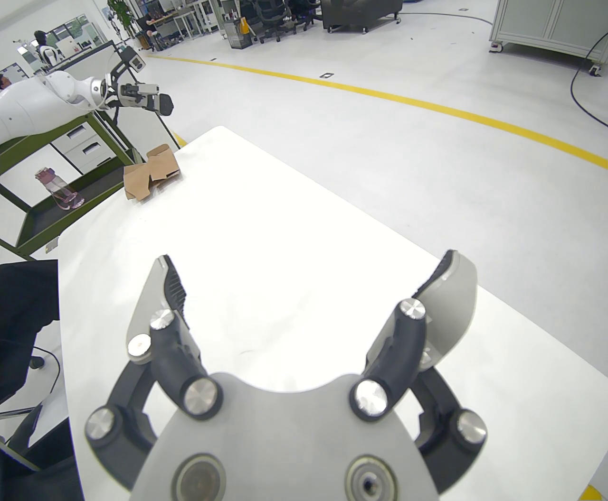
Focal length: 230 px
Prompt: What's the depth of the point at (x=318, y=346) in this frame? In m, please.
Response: The point at (x=318, y=346) sits about 0.304 m away.

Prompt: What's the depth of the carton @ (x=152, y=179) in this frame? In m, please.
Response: The carton @ (x=152, y=179) sits about 0.615 m away.

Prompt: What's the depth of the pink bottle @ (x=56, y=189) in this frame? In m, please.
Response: The pink bottle @ (x=56, y=189) sits about 0.809 m away.

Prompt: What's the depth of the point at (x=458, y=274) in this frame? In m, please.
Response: The point at (x=458, y=274) sits about 0.080 m away.

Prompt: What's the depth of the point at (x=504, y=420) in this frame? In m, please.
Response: The point at (x=504, y=420) sits about 0.212 m away.

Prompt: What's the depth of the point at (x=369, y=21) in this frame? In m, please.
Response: The point at (x=369, y=21) sits about 2.762 m away.

